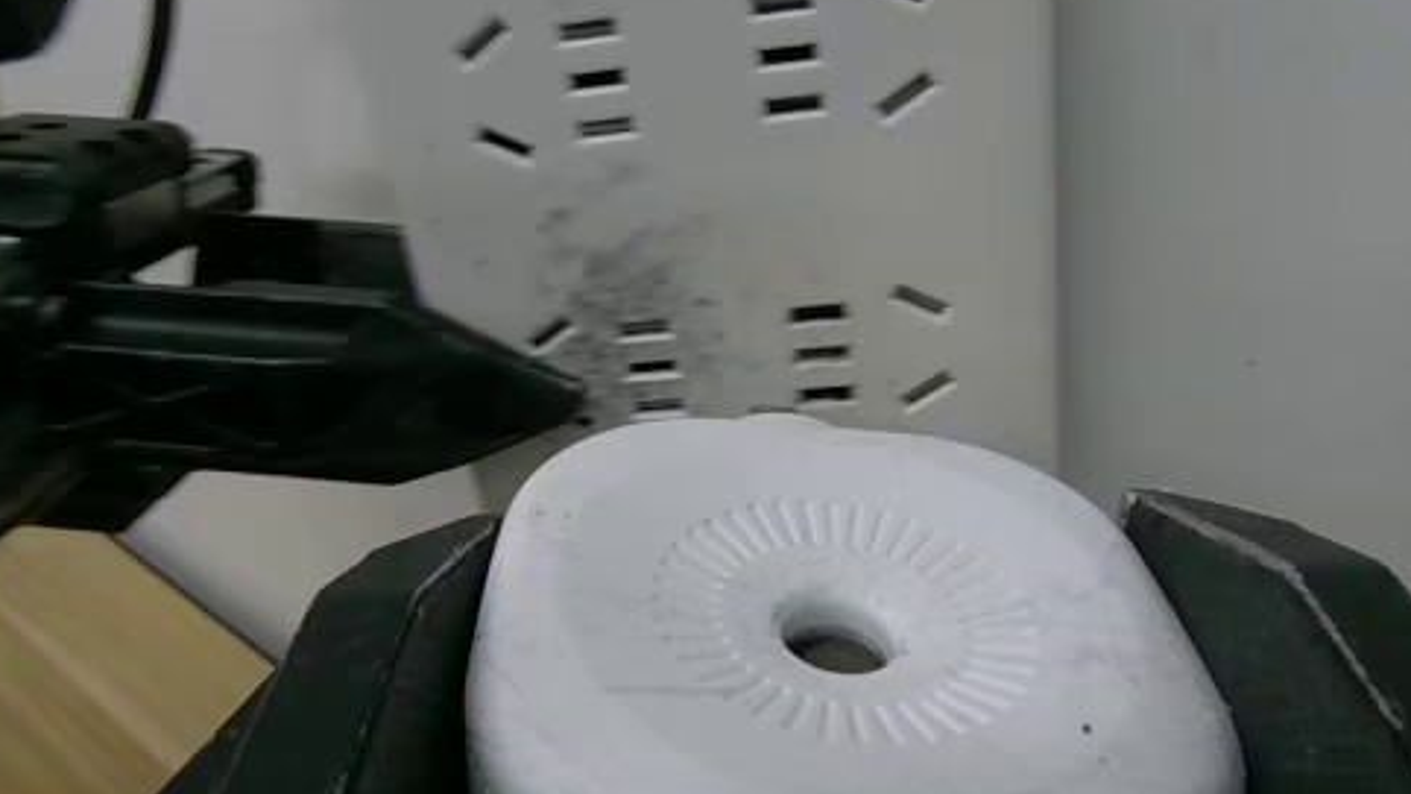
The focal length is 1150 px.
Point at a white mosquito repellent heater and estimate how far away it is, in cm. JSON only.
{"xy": [841, 748], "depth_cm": 7.5}
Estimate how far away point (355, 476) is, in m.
0.166
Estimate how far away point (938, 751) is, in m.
0.075
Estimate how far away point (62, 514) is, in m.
0.167
